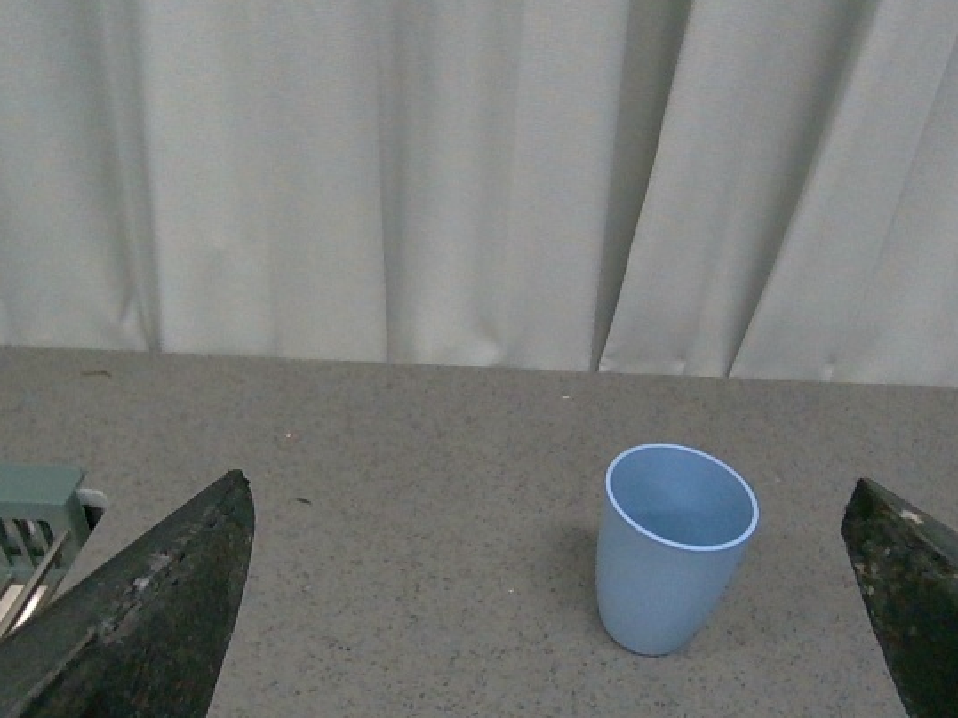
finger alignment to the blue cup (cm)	8.5 right / 17.6 down
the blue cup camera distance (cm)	33.8
